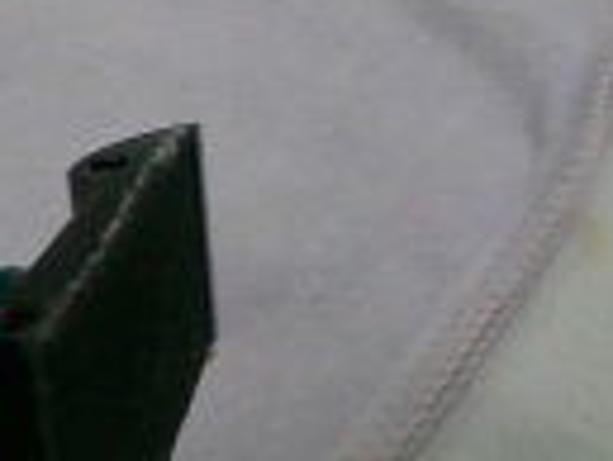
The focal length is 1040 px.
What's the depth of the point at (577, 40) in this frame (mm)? 181 millimeters
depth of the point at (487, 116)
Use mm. 174 millimeters
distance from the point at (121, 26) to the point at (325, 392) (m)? 0.095 meters
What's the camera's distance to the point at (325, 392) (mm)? 150 millimeters
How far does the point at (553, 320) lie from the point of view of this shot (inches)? 5.8 inches
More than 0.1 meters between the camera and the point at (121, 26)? yes
